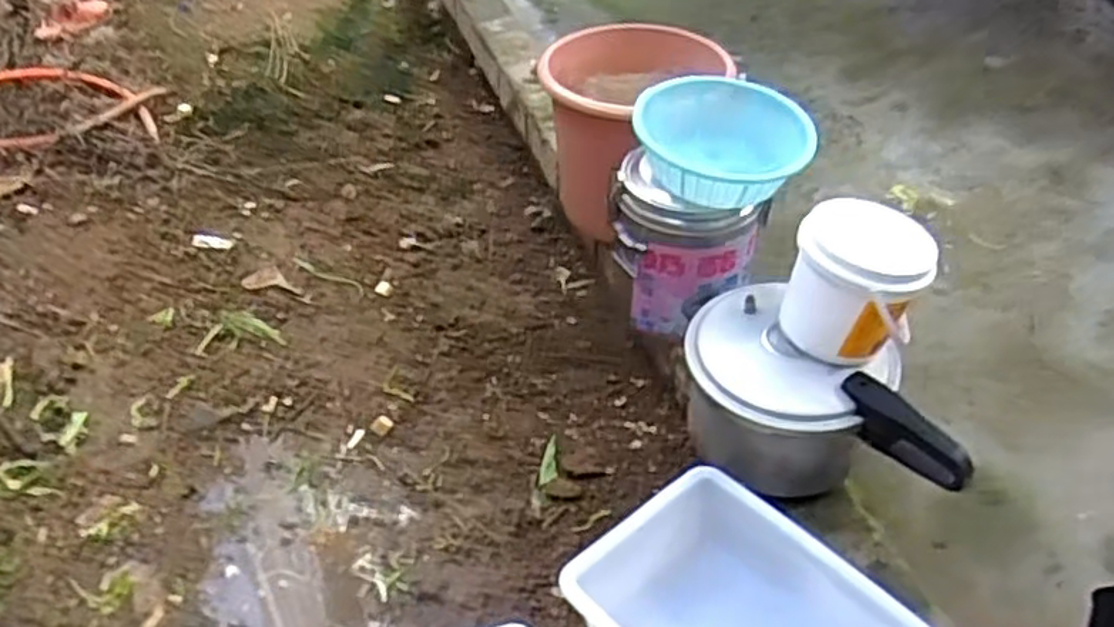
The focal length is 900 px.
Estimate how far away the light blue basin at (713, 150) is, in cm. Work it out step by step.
Edges: (636, 137), (818, 137)
True span ≈ 28.4 cm
Span in the image = 818 - 636 = 182 px
Distance from the camera = focal length · true span / span in the image = 900 · 28.4 / 182 = 140.4 cm
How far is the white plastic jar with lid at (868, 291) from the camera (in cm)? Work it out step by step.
Edges: (859, 198), (859, 364)
True span ≈ 22.1 cm
Span in the image = 364 - 198 = 166 px
Distance from the camera = focal length · true span / span in the image = 900 · 22.1 / 166 = 119.8 cm
